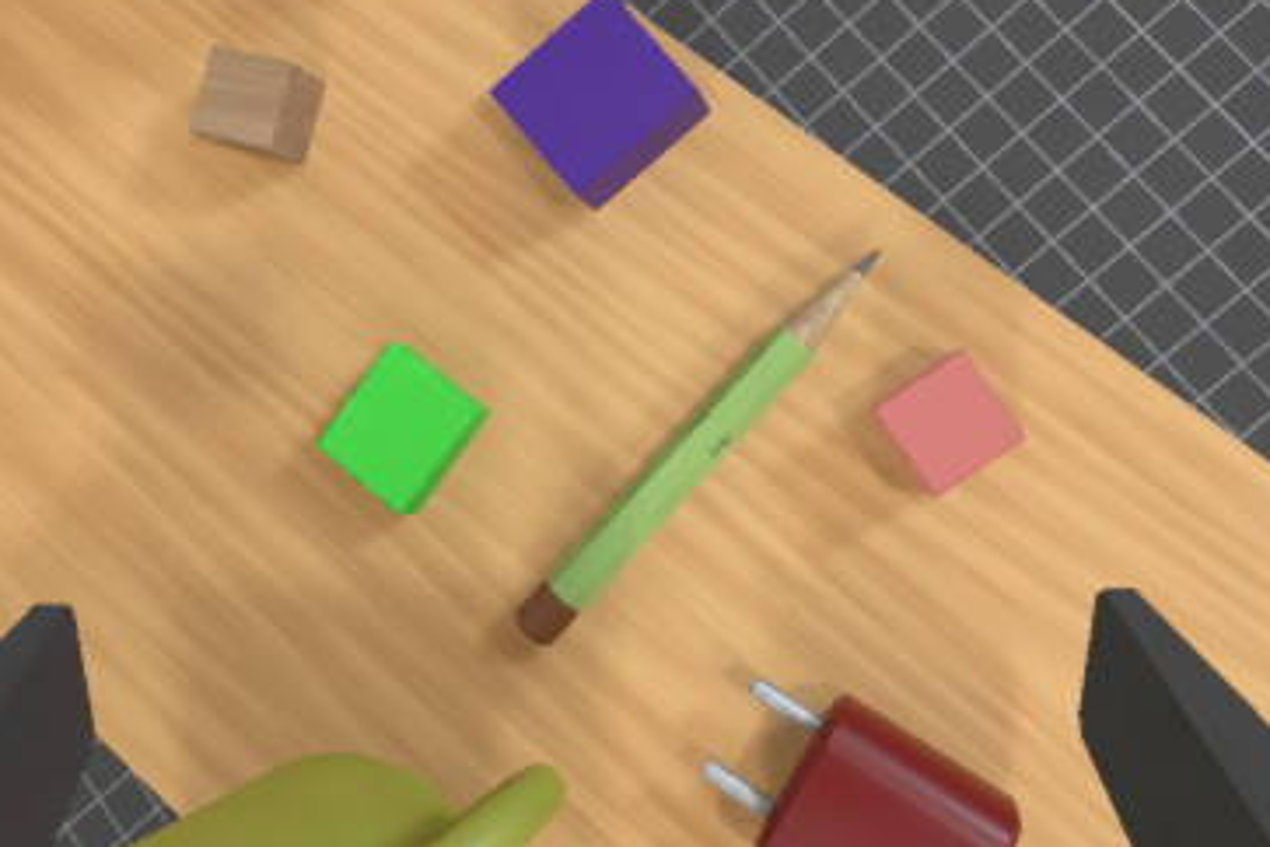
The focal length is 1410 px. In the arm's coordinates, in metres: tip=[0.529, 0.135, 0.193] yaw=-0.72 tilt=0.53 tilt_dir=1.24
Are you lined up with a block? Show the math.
Block: pixel (949, 425)
Where the gripper would land: (763, 532)
Gap right in the picture: about 0.038 m
Gap up in the picture: about 0.021 m
Picture right, in the arm's axes = (cos(yaw), sin(yaw)) = (cos(-0.72), sin(-0.72)) = (0.752, -0.659)
Picture up, in the arm's axes = (-sin(yaw), cos(yaw)) = (0.659, 0.752)
Move = gap right * picture right + gap up * picture up = 0.038 * (0.752, -0.659) + 0.021 * (0.659, 0.752) = (0.042, -0.009) m
Goal = tip + move = (0.529, 0.135) + (0.042, -0.009) = (0.571, 0.126) m
Distance to move = sqrt(0.042^2 + (-0.009)^2) = 0.043 m
Lined up (within 0.02 m)? 0.043 >= 0.02, so no
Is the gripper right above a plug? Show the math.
Plug: pixel (879, 827)
Where the gripper would land: (763, 532)
Gap right in the picture: about 0.022 m
Gap up in the picture: about -0.052 m
Picture right, in the arm's axes = (cos(yaw), sin(yaw)) = (cos(-0.72), sin(-0.72)) = (0.752, -0.659)
Picture up, in the arm's axes = (-sin(yaw), cos(yaw)) = (0.659, 0.752)
Move = gap right * picture right + gap up * picture up = 0.022 * (0.752, -0.659) + (-0.052) * (0.659, 0.752) = (-0.018, -0.054) m
Goal = tip + move = (0.529, 0.135) + (-0.018, -0.054) = (0.511, 0.081) m
Distance to move = sqrt((-0.018)^2 + (-0.054)^2) = 0.057 m
Lined up (within 0.02 m)? 0.057 >= 0.02, so no
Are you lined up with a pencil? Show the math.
Pencil: pixel (683, 463)
Where the gripper would land: (763, 532)
Gap right in the picture: about -0.015 m
Gap up in the picture: about 0.014 m
Picture right, in the arm's axes = (cos(yaw), sin(yaw)) = (cos(-0.72), sin(-0.72)) = (0.752, -0.659)
Picture up, in the arm's axes = (-sin(yaw), cos(yaw)) = (0.659, 0.752)
Move = gap right * picture right + gap up * picture up = -0.015 * (0.752, -0.659) + 0.014 * (0.659, 0.752) = (-0.002, 0.020) m
Goal = tip + move = (0.529, 0.135) + (-0.002, 0.020) = (0.527, 0.155) m
Distance to move = sqrt((-0.002)^2 + 0.020^2) = 0.02010 m
Lined up (within 0.02 m)? 0.02010 >= 0.02, so no
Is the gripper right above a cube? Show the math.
Cube: pixel (257, 103)
Where the gripper would land: (763, 532)
Gap right in the picture: about -0.107 m
Gap up in the picture: about 0.094 m
Picture right, in the arm's axes = (cos(yaw), sin(yaw)) = (cos(-0.72), sin(-0.72)) = (0.752, -0.659)
Picture up, in the arm's axes = (-sin(yaw), cos(yaw)) = (0.659, 0.752)
Move = gap right * picture right + gap up * picture up = -0.107 * (0.752, -0.659) + 0.094 * (0.659, 0.752) = (-0.019, 0.141) m
Goal = tip + move = (0.529, 0.135) + (-0.019, 0.141) = (0.510, 0.276) m
Distance to move = sqrt((-0.019)^2 + 0.141^2) = 0.142 m
Lined up (within 0.02 m)? 0.142 >= 0.02, so no
